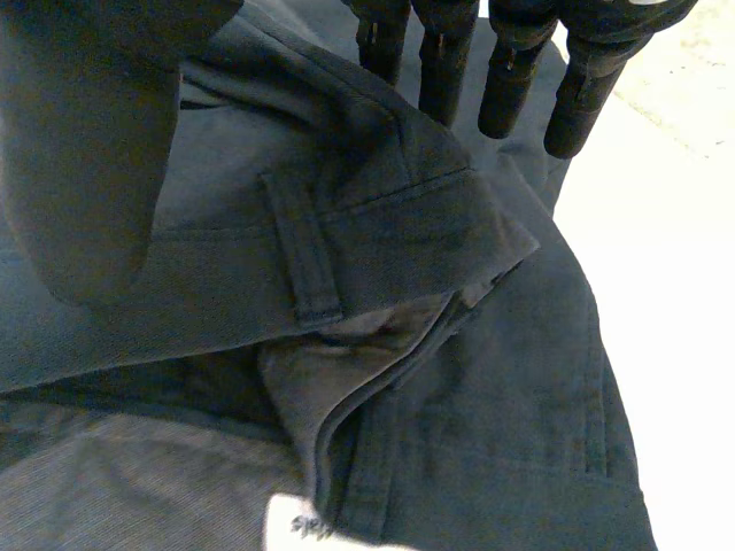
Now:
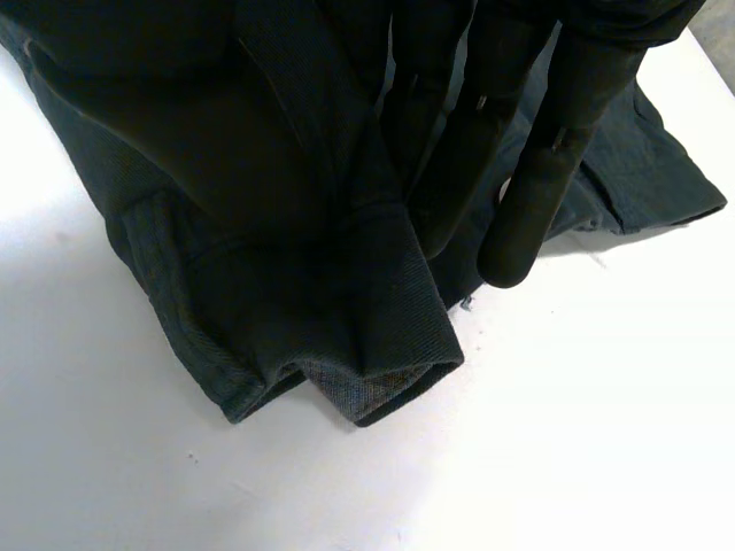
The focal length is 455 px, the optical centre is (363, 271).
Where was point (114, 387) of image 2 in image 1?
out of view
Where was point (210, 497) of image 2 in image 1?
out of view
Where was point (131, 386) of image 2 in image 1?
out of view
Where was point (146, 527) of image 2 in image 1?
out of view
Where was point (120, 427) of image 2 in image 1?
out of view
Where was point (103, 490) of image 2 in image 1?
out of view
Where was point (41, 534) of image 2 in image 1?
out of view
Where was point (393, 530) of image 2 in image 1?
out of view
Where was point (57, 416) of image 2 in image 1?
out of view
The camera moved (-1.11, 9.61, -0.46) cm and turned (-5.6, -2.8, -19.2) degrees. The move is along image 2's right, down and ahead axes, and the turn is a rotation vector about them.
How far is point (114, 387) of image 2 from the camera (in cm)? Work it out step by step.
Match in image 1: out of view, so can't triangulate
Estimated depth ≈ 20.4 cm
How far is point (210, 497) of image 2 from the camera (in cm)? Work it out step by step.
Match in image 1: out of view, so can't triangulate
Estimated depth ≈ 20.7 cm
